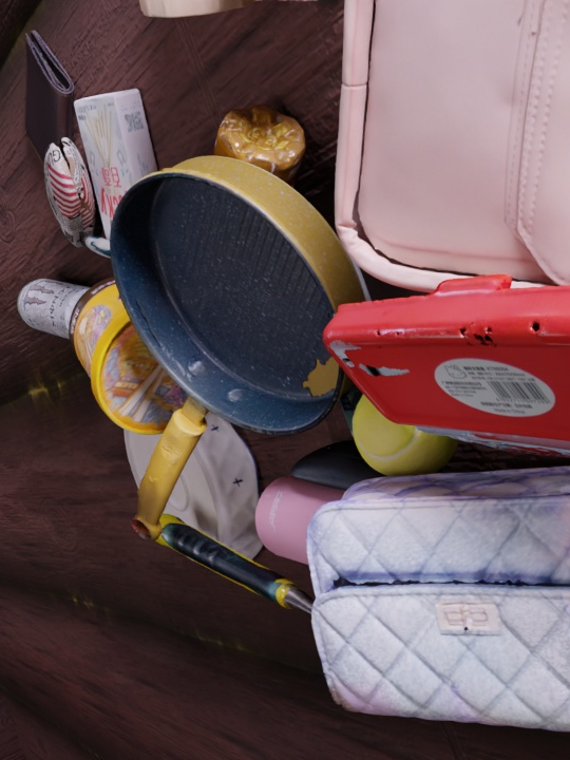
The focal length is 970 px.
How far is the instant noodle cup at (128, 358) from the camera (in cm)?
84.1
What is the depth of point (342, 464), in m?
0.646
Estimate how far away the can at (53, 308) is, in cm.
103.5
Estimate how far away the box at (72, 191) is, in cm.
90.3
